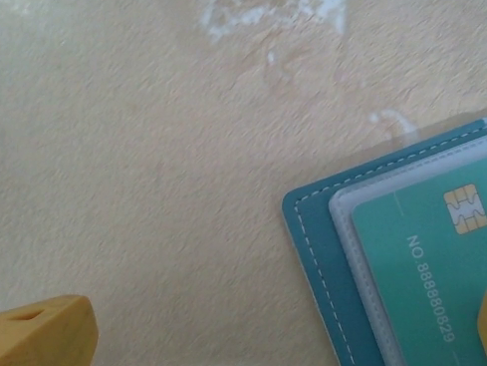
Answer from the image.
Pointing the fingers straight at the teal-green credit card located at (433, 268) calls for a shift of 3.7cm to the right and 0.7cm up.
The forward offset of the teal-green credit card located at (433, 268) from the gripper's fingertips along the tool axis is 0.6cm.
